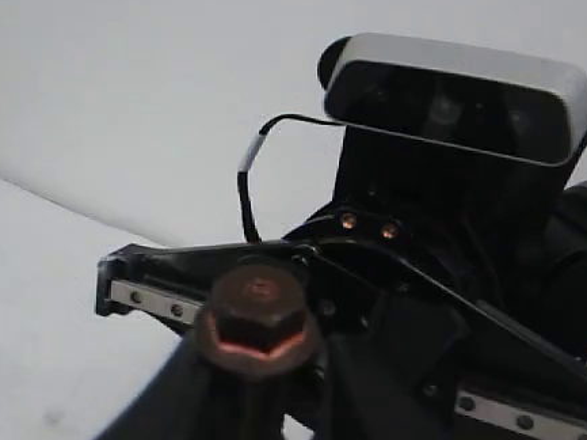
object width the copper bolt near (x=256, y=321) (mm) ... 18
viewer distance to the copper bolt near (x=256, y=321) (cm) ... 10.2
